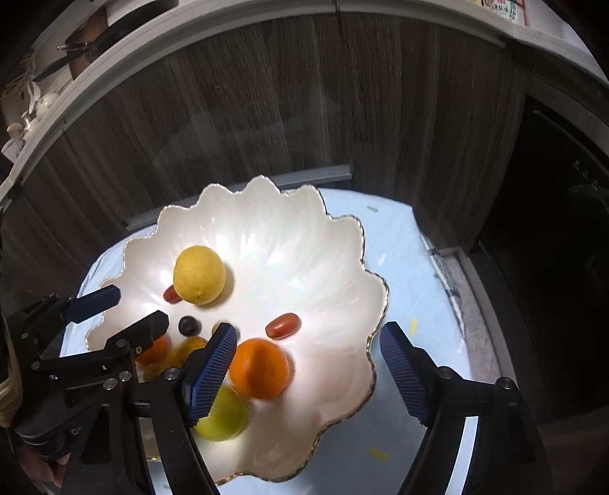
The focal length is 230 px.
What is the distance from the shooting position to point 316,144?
0.400m

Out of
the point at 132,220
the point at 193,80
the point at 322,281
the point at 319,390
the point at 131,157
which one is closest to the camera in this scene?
the point at 319,390

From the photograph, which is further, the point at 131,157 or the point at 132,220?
the point at 132,220

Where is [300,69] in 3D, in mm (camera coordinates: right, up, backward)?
(-13, 305, -281)

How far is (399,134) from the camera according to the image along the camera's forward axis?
38.4 cm

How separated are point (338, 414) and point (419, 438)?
0.087 metres

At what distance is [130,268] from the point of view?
217 mm

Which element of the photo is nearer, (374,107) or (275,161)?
(374,107)

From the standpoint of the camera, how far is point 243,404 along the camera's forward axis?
0.489 ft

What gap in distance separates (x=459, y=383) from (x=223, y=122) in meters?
0.449

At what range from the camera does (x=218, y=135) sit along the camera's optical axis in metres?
0.360

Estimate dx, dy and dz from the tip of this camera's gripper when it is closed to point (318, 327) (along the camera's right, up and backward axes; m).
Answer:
(0.008, -0.019, -0.065)

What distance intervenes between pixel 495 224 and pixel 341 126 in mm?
485

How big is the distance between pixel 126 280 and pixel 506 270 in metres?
0.784

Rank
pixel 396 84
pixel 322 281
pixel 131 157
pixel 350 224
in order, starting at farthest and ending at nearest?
1. pixel 131 157
2. pixel 396 84
3. pixel 322 281
4. pixel 350 224

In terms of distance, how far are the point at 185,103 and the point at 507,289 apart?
2.777 ft

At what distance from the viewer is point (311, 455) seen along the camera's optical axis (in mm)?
94

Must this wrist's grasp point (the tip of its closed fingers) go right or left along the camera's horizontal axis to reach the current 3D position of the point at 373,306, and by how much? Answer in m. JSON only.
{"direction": "right", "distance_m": 0.041}

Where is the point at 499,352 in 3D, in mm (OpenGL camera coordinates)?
(585, -275, -502)

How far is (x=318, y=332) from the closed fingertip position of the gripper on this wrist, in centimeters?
6.6

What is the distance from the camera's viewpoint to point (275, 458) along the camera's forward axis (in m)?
0.104

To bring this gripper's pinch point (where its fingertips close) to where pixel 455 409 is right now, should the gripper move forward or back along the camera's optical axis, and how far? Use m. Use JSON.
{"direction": "back", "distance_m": 0.078}

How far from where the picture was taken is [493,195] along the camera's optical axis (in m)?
0.456

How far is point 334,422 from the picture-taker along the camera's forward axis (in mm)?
107

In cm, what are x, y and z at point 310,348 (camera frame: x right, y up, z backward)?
(0.2, -7.2, -18.5)

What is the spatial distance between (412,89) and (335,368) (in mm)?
445
